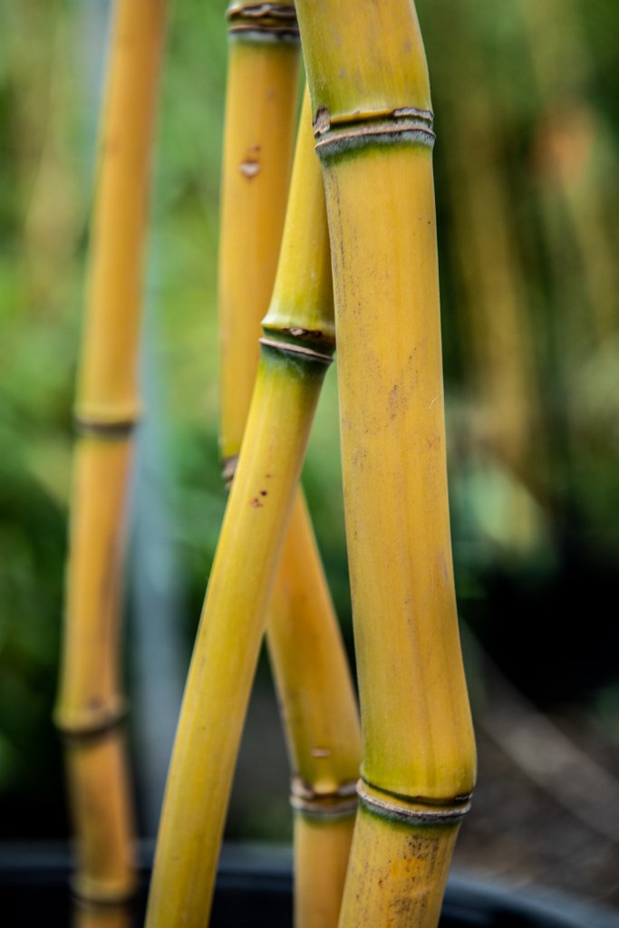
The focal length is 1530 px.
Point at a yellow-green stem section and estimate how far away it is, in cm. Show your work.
Position in the image: (399, 472)
Endpoints: (376, 148), (418, 793)
Apparent span = √((418 − 376)² + (793 − 148)²) = 646 px
Physical span ≈ 16.7 cm
Depth = focal length × physical span / apparent span = 1530 × 16.7 / 646 = 39.6 cm
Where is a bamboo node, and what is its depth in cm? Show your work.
Position in the image: (375, 136)
Endpoints: (315, 143), (431, 129)
Apparent span = √((431 − 315)² + (143 − 129)²) = 117 px
Physical span ≈ 2.9 cm
Depth = focal length × physical span / apparent span = 1530 × 2.9 / 117 = 37.9 cm
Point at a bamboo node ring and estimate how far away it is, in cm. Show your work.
Position in the image: (411, 807)
Endpoints: (359, 798), (465, 815)
Apparent span = √((465 − 359)² + (815 − 798)²) = 107 px
Physical span ≈ 2.8 cm
Depth = focal length × physical span / apparent span = 1530 × 2.8 / 107 = 40.0 cm
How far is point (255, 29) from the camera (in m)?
0.449
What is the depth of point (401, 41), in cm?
38.1
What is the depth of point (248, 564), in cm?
42.5
